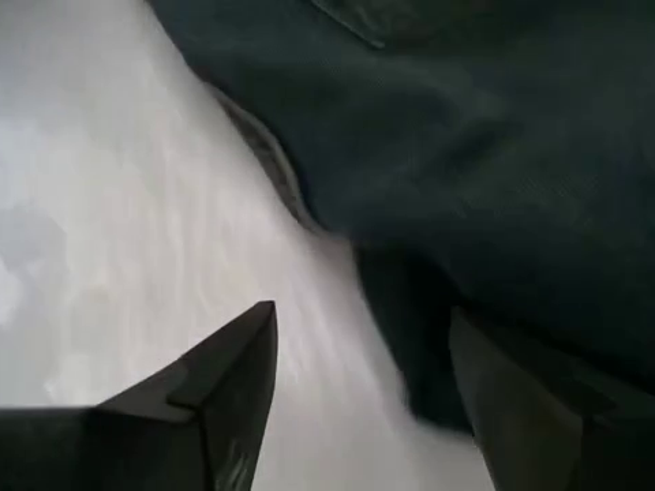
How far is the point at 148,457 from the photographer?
0.043m

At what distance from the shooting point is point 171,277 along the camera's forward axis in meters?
0.188

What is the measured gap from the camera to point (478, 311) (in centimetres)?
9.8

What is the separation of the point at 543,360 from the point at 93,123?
0.236 m

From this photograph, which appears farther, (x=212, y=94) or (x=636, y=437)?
(x=212, y=94)

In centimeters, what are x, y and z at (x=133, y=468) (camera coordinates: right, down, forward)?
(-1.8, 2.1, 4.1)

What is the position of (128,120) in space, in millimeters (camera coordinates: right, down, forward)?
(-102, -64, 223)

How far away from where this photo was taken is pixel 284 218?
18.5 centimetres

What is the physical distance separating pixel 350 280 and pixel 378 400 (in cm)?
4.5

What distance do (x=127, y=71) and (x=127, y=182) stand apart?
70 mm

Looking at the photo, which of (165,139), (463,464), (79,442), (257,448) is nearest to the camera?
(79,442)

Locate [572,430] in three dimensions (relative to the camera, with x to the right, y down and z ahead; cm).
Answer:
(3.4, 2.6, 6.1)

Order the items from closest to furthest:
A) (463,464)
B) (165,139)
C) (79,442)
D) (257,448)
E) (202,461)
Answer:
(79,442) → (202,461) → (257,448) → (463,464) → (165,139)

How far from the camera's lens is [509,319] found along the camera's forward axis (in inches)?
3.66

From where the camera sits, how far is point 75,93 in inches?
9.37

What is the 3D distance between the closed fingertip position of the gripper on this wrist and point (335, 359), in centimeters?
5.7

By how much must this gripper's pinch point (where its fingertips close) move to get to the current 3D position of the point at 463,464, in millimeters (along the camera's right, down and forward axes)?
(35, 51, 32)

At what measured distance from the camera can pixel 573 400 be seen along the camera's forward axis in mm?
62

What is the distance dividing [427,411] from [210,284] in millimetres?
97

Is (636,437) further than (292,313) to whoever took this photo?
No

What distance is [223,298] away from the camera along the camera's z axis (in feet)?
0.587

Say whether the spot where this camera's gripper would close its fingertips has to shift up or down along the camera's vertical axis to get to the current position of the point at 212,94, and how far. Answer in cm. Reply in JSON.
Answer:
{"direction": "up", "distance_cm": 9.3}

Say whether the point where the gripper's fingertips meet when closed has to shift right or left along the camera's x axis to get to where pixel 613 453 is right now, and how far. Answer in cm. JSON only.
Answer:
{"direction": "right", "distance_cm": 2.7}

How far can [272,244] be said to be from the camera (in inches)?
7.16

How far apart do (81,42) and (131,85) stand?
54mm

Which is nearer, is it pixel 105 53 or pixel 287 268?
pixel 287 268

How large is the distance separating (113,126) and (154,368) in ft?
0.420
